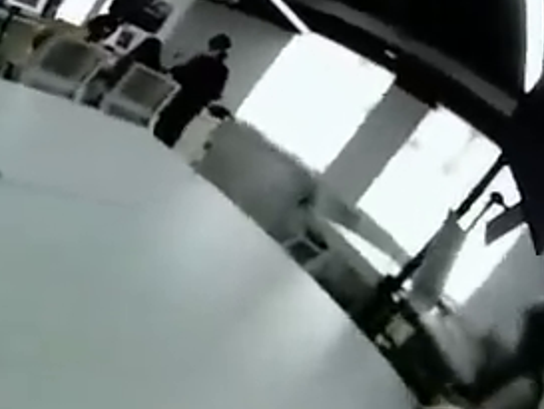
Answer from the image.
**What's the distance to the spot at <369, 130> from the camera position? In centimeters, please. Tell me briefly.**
The camera sees the spot at <369, 130> at a depth of 510.5 centimeters.

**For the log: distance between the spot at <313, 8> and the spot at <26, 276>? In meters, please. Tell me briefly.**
The Euclidean distance from the spot at <313, 8> to the spot at <26, 276> measures 5.226 meters.

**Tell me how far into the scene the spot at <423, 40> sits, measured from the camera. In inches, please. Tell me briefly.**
Relative to the camera, the spot at <423, 40> sits at a depth of 160.8 inches.

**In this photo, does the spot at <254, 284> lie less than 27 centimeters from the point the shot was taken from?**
No.

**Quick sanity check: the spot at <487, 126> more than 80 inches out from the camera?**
Yes.

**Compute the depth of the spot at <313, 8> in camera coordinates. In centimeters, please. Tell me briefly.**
The z-distance from the camera to the spot at <313, 8> is 482.3 centimeters.

